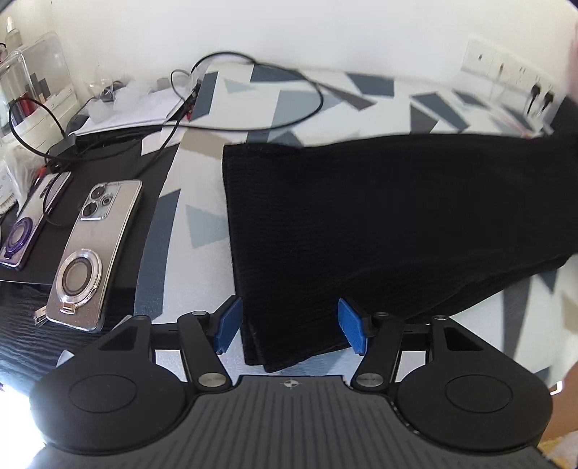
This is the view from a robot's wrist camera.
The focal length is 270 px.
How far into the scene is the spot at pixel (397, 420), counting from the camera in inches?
1.8 in

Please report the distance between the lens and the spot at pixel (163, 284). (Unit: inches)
7.9 in

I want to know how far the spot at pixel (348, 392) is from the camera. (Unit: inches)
2.2 in

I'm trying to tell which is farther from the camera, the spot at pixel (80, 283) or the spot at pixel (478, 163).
the spot at pixel (478, 163)

